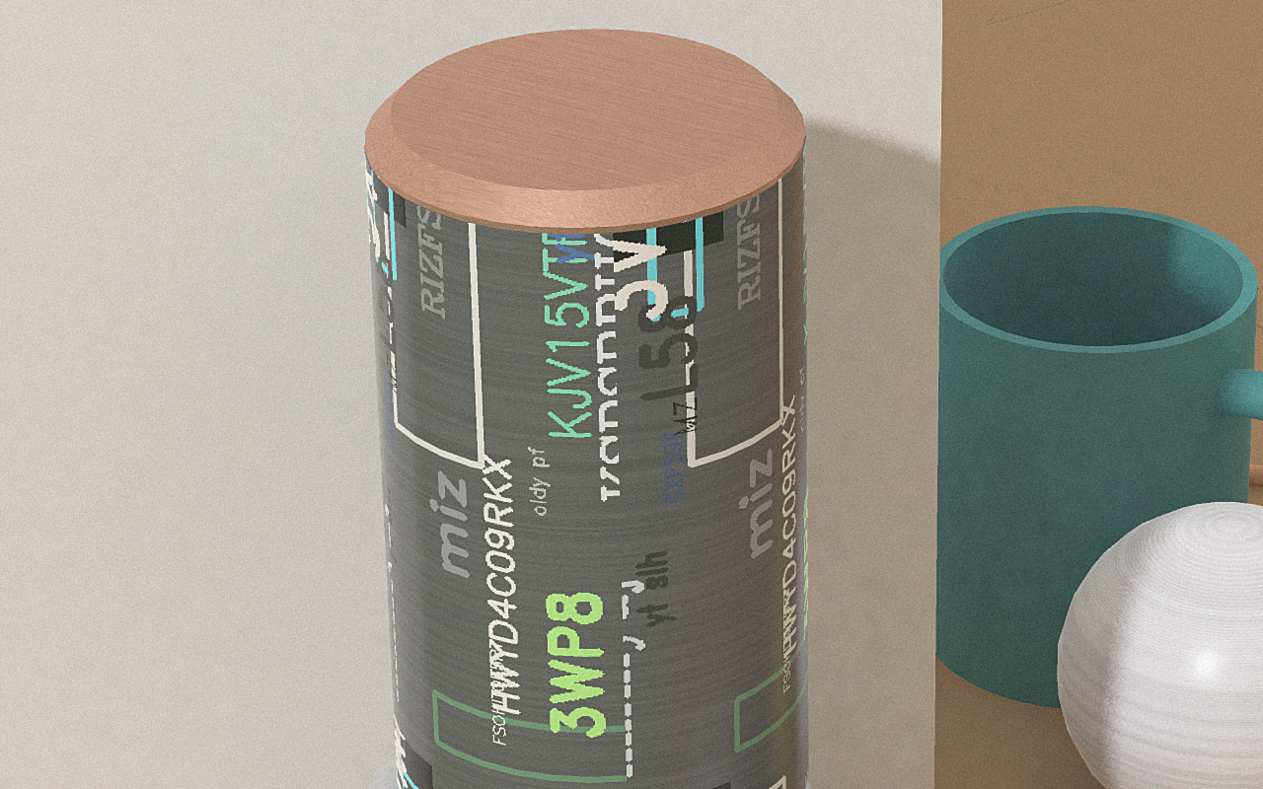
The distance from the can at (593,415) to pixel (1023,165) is 55 cm.
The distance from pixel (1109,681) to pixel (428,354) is 26 cm.
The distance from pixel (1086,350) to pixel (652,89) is 26 cm.
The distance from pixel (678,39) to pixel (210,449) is 12 cm.
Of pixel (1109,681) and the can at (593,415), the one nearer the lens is the can at (593,415).
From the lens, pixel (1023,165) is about 123 cm away.
